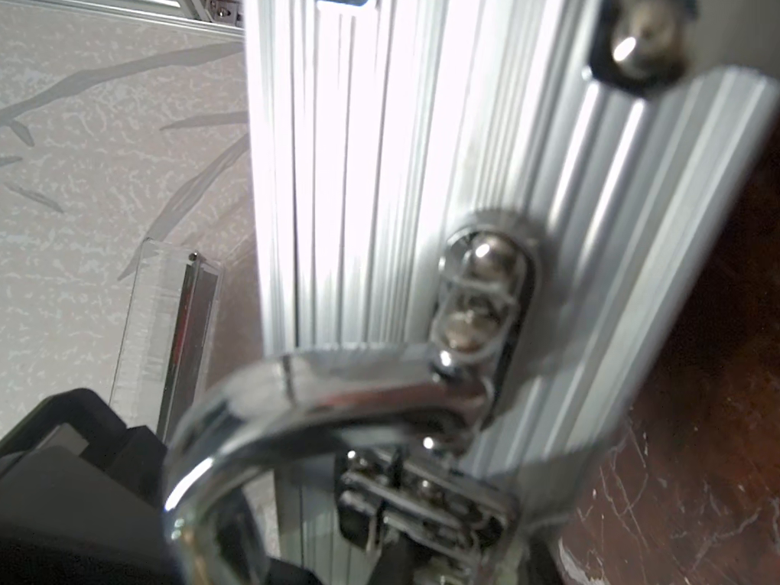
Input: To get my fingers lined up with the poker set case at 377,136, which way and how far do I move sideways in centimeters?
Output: Compared with the fingertips, the poker set case at 377,136 sits off to the side by 1.1 cm to the left.
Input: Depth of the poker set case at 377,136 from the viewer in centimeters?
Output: The camera depth at the poker set case at 377,136 is 6.2 cm.
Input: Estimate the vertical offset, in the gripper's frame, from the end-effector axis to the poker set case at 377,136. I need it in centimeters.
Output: In the eye-in-hand camera, the up/down gap between the gripper's aim and the poker set case at 377,136 is 7.3 cm up.
